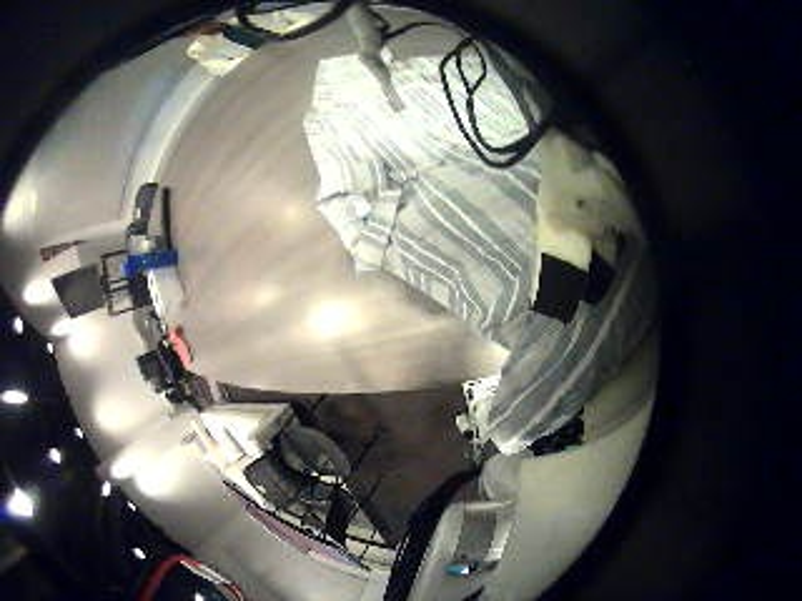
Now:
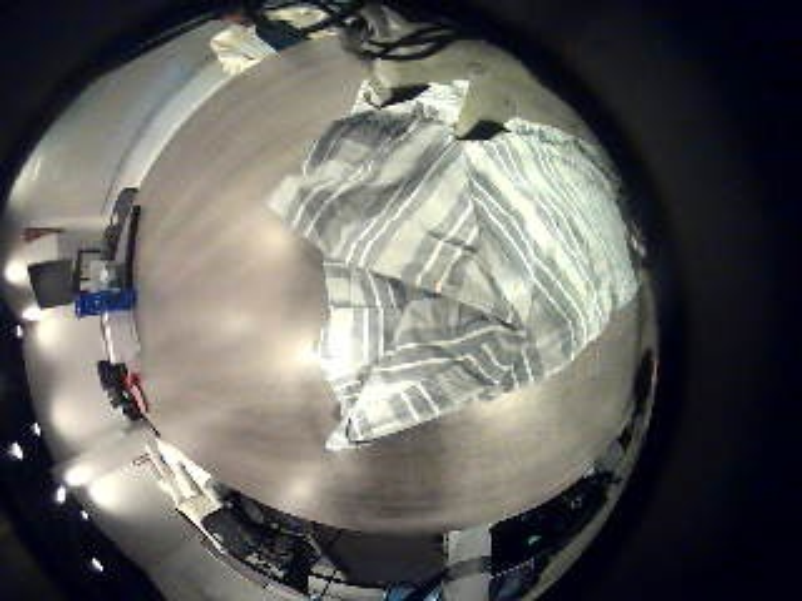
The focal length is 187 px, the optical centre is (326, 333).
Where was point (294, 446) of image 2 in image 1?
[315, 295]
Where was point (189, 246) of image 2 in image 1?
[226, 188]
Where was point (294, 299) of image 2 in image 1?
[304, 185]
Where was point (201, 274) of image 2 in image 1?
[239, 200]
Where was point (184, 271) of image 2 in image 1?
[224, 206]
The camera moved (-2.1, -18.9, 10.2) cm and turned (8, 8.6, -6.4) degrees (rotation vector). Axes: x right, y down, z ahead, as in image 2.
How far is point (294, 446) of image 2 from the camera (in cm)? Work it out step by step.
Match in image 1: (315, 295)
Lens distortion: too large to triangulate
Estimated depth ≈ 24.0 cm
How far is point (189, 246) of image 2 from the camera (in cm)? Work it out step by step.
Match in image 1: (226, 188)
Lens distortion: too large to triangulate
Estimated depth ≈ 27.1 cm
